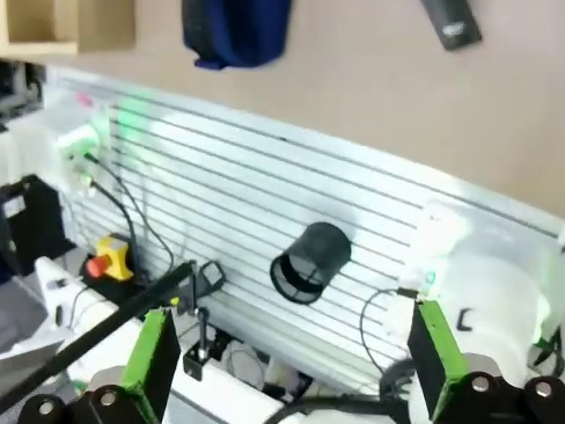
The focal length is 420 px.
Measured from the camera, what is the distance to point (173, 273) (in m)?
0.615

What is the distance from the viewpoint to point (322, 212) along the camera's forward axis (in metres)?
0.610

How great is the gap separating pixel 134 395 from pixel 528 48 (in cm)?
34.3

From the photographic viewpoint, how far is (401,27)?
320 millimetres

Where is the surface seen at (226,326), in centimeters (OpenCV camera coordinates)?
(-11.3, 23.1, 82.6)

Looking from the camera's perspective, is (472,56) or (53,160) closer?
(472,56)

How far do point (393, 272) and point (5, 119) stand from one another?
2.476 meters

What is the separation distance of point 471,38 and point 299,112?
0.598ft

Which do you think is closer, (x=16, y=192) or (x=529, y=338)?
(x=529, y=338)

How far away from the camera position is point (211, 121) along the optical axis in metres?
0.643

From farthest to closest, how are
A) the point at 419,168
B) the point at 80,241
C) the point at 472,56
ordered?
the point at 80,241 → the point at 419,168 → the point at 472,56

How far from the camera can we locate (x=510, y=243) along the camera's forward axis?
1.550 ft

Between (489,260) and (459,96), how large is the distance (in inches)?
9.00

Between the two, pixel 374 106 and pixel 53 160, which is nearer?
pixel 374 106

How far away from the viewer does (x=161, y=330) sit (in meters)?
0.123

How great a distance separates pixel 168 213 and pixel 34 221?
170.4 cm

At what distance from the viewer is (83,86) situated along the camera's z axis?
75.1 centimetres

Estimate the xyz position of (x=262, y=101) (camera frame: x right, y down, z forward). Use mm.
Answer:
(-20, -112, 415)

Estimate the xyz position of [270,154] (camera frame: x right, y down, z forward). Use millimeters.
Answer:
(-18, -84, 615)

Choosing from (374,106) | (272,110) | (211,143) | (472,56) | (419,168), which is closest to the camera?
(472,56)

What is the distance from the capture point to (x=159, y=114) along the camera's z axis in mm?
688

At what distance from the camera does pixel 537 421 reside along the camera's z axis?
75mm

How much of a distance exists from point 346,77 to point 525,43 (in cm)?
16.0
